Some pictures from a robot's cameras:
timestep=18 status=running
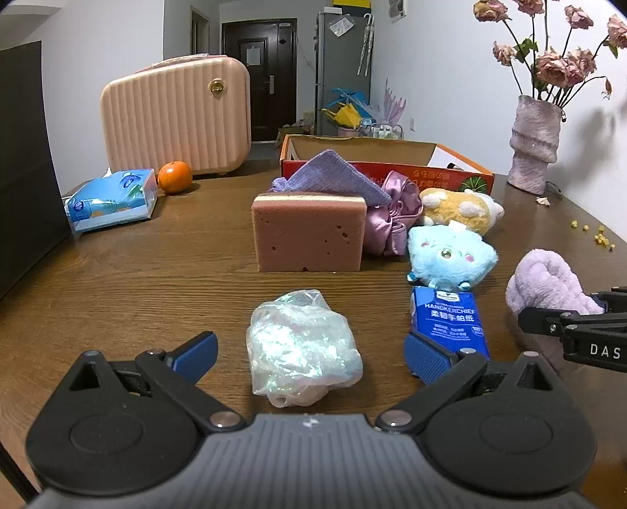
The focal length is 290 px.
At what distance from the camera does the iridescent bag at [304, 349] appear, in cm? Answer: 14.3
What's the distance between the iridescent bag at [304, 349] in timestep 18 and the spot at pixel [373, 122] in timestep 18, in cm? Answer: 245.0
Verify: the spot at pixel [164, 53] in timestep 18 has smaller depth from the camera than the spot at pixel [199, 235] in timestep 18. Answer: Nope.
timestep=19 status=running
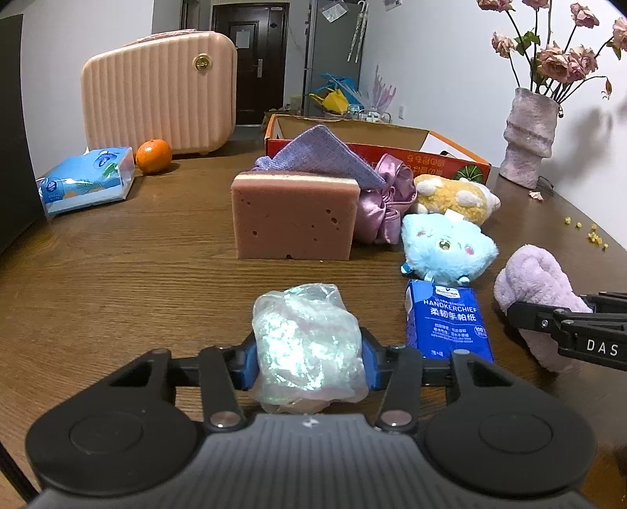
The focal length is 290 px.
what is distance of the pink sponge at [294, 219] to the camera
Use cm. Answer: 23.4
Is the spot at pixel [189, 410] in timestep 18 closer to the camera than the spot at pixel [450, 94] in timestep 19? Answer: Yep.
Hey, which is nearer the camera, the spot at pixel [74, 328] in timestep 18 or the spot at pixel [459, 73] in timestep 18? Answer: spot at pixel [74, 328] in timestep 18
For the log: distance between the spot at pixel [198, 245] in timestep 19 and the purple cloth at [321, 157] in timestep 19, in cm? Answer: 14.1
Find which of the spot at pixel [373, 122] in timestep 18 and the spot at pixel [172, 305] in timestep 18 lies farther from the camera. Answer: spot at pixel [373, 122] in timestep 18
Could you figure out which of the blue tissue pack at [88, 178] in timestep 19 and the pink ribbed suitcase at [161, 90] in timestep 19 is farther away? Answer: pink ribbed suitcase
